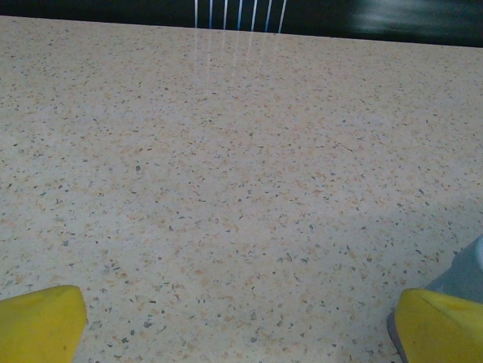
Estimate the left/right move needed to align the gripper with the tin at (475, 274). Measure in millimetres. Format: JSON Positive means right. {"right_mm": 85}
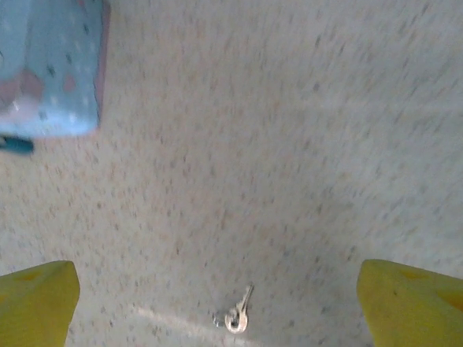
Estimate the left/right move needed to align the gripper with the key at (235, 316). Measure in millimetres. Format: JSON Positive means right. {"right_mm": 13}
